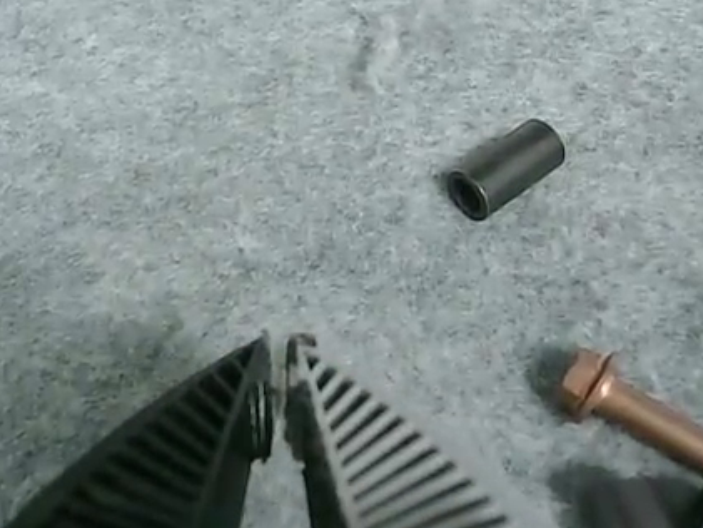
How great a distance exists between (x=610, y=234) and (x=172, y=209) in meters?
0.138

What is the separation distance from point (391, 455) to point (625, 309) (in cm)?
13.7

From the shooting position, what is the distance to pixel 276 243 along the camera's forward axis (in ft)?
0.772

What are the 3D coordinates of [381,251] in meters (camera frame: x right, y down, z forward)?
(0.009, -0.004, 0.232)

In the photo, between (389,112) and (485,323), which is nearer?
(485,323)

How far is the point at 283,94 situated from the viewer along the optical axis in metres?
0.275

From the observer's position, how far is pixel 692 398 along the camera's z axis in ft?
0.656

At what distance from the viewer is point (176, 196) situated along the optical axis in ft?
0.818

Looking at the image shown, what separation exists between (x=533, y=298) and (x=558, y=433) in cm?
4.1

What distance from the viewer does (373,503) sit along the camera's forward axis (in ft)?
0.297

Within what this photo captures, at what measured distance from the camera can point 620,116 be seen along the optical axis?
25.9 cm

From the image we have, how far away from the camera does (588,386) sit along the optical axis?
0.192 m

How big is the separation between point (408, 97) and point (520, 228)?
68 mm

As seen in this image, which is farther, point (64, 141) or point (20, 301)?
point (64, 141)

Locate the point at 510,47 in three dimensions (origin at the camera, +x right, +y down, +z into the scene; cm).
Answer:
(5.9, -8.1, 28.3)

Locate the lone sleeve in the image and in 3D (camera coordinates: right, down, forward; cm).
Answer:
(503,167), at (4.6, -2.9, 23.0)

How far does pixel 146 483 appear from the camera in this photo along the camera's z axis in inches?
3.64

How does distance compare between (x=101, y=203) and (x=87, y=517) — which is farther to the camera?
(x=101, y=203)

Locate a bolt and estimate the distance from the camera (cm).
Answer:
[685, 443], 18.5 cm
